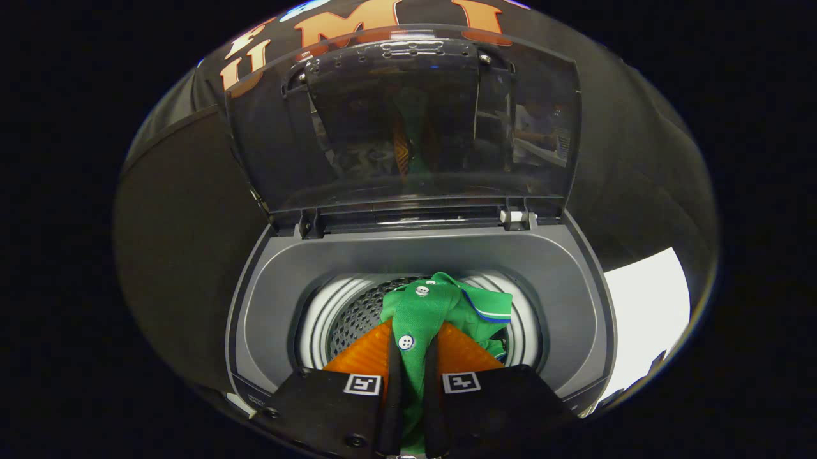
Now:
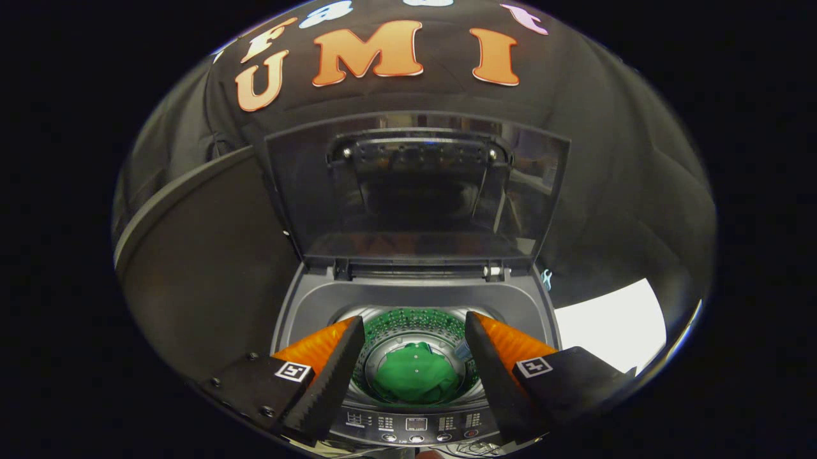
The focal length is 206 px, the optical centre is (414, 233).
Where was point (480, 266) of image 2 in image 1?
[495, 209]
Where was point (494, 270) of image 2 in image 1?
[514, 215]
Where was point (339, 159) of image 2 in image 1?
[296, 86]
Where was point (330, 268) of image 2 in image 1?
[298, 224]
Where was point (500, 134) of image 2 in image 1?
[489, 42]
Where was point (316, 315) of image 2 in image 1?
[285, 288]
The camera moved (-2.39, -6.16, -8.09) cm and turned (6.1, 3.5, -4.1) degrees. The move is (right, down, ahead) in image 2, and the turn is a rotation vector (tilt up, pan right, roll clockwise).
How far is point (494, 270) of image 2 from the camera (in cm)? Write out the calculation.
Match in image 1: (514, 215)
Lens distortion: too large to triangulate
Depth: about 31.8 cm
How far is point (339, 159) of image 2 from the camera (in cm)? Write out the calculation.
Match in image 1: (296, 86)
Lens distortion: too large to triangulate
Depth: about 21.2 cm
